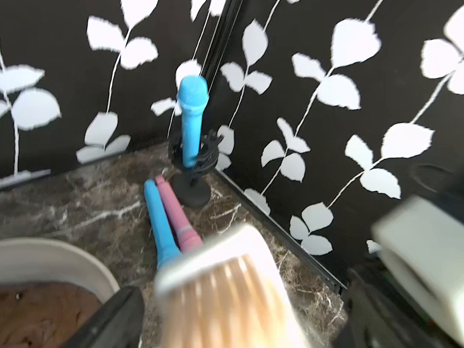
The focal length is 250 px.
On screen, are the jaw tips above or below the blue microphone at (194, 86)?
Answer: below
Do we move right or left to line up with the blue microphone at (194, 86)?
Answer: left
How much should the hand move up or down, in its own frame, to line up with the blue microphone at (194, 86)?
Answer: 0.003 meters up
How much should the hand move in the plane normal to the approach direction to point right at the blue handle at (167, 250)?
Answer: 0.150 meters to the left, 0.277 meters down
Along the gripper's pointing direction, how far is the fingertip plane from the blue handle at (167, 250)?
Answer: around 0.284 meters
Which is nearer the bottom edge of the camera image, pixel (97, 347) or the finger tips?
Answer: pixel (97, 347)
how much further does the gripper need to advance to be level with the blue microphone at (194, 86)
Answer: around 0.320 meters
